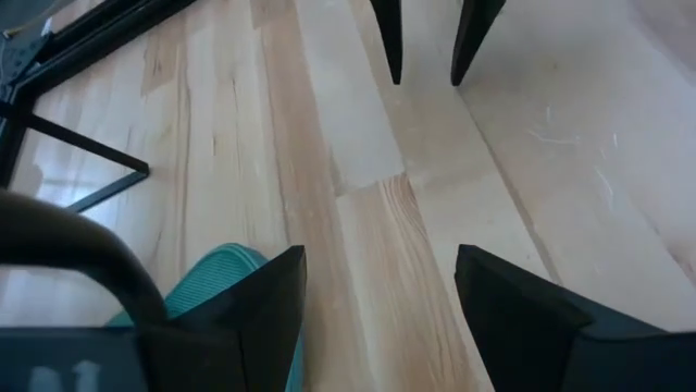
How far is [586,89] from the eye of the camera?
0.175 m

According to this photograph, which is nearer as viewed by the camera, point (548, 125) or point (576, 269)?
point (576, 269)

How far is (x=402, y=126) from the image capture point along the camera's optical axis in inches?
8.23

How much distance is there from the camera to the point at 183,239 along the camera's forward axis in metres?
0.244

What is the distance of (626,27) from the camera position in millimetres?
179

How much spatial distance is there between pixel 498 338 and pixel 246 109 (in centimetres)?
24.5

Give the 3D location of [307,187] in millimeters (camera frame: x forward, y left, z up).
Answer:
(219, 27, 8)

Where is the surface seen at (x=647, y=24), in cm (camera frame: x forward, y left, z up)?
(17.6, -15.0, 8.8)

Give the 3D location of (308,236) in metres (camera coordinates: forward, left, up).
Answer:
(0.205, 0.024, -0.021)

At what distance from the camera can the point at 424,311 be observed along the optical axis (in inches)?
6.45

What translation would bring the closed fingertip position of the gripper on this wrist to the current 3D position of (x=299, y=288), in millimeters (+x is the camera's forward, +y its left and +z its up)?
(-15, 24, -4)

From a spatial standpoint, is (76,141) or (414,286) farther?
(76,141)

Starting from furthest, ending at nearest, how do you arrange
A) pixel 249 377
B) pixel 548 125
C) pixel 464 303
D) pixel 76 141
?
pixel 76 141
pixel 548 125
pixel 464 303
pixel 249 377

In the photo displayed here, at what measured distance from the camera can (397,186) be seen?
19.5 centimetres

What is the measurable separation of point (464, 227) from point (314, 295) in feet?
0.281

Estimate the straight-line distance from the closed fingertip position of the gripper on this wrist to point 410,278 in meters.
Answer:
0.069

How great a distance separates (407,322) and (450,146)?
0.312 ft

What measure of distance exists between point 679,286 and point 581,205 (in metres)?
0.044

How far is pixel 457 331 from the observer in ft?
0.509

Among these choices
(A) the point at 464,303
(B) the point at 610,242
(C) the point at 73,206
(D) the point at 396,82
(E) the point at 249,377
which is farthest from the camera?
(C) the point at 73,206

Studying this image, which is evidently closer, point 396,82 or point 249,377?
point 249,377

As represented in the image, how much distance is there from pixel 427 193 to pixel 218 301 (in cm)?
13.7

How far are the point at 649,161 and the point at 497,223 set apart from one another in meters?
0.069

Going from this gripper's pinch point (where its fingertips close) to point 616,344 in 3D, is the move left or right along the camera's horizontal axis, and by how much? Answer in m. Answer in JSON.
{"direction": "right", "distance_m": 0.028}

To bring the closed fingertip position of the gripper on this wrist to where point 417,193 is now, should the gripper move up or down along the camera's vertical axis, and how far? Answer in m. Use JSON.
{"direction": "up", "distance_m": 0.023}

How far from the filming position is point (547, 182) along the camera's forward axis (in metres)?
0.165

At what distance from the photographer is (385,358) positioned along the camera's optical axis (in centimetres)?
16.2
